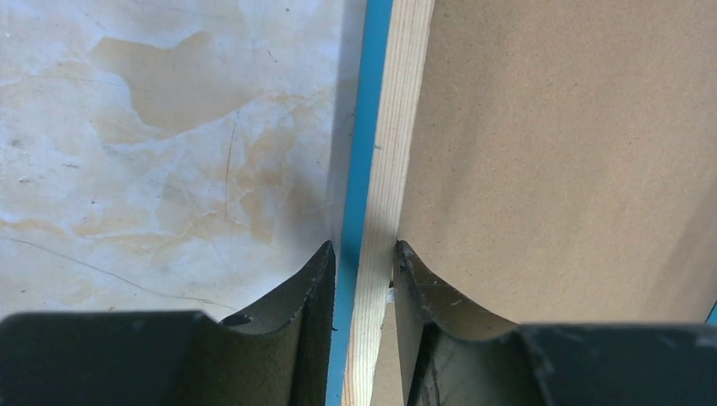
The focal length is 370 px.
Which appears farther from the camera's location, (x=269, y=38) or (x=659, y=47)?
(x=659, y=47)

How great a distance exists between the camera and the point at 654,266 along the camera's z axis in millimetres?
239

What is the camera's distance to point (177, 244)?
128mm

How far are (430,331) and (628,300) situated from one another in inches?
9.65

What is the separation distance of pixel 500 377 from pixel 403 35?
112mm

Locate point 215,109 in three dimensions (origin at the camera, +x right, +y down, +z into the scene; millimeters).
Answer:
(-48, -30, 117)

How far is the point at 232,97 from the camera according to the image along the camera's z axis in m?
0.118

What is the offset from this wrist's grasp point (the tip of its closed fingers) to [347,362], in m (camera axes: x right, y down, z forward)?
(-0.007, 0.048, 0.005)

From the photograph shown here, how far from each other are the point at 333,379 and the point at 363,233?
0.068 metres

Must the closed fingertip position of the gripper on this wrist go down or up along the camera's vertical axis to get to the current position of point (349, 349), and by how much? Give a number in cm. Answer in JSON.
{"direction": "down", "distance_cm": 4.2}

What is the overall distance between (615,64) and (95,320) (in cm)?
20.1

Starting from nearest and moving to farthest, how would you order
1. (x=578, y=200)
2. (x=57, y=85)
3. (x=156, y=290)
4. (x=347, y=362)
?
1. (x=57, y=85)
2. (x=156, y=290)
3. (x=347, y=362)
4. (x=578, y=200)

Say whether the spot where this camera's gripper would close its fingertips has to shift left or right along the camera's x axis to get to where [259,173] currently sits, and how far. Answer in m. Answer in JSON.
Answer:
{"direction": "left", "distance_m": 0.037}

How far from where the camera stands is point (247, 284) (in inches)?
5.65

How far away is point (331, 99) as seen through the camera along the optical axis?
0.130 metres

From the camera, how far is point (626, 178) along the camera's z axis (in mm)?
194

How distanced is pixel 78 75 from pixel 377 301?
4.88 inches

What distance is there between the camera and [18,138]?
0.332 feet

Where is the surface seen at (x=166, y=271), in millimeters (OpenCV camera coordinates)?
(-71, 25, 130)

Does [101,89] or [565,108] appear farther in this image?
[565,108]

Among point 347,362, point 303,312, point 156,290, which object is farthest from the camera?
point 347,362

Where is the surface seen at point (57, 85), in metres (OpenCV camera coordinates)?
(-0.085, -0.033, 0.100)

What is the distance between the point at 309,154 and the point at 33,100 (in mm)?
80

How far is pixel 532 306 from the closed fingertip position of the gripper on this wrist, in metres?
0.119

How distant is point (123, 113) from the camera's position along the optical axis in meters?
0.108

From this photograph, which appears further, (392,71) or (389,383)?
(389,383)

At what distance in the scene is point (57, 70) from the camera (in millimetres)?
99
